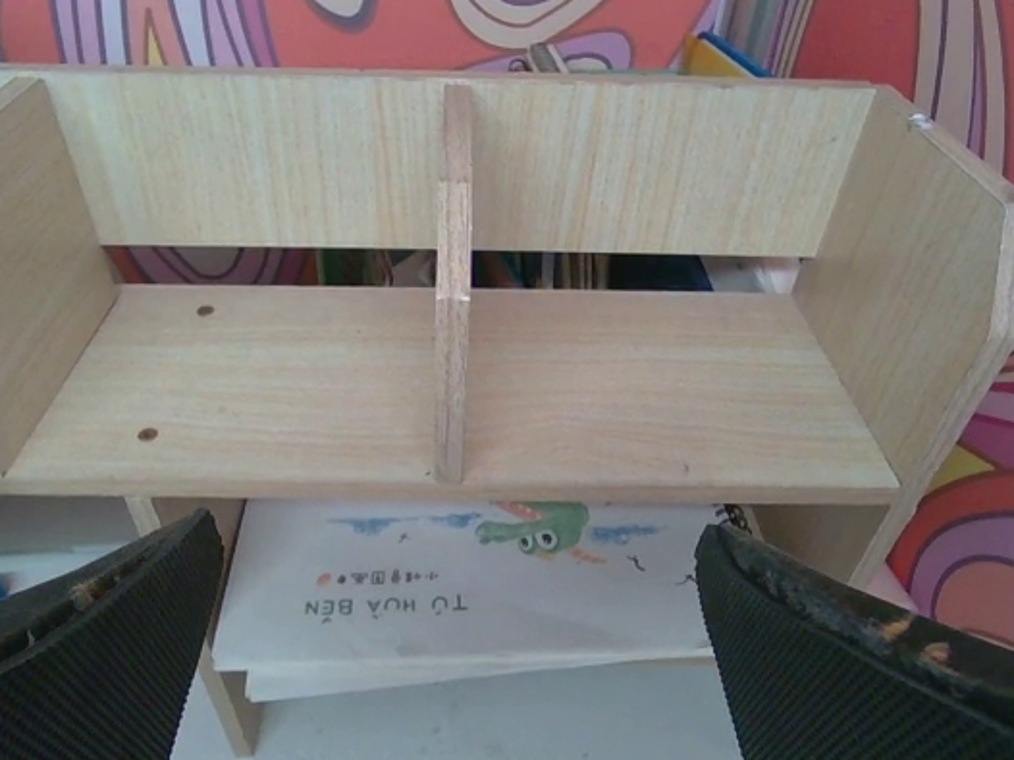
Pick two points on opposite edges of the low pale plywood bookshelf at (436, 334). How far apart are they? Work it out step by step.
Actual size ≈ 18.4 cm
Edges: (430, 499), (446, 75)
Size in pixels = √((446 - 430)² + (499 - 75)²) = 424 px
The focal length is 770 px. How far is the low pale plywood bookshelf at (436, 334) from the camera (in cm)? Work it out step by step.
Distance from the camera = focal length · actual size / size in pixels = 770 · 18.4 / 424 = 33.4 cm
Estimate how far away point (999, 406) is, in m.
0.416
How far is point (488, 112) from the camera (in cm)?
33.7
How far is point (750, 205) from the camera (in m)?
0.368
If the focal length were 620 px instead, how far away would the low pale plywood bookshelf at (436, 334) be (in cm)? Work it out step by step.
Distance from the camera = focal length · actual size / size in pixels = 620 · 18.4 / 424 = 26.9 cm
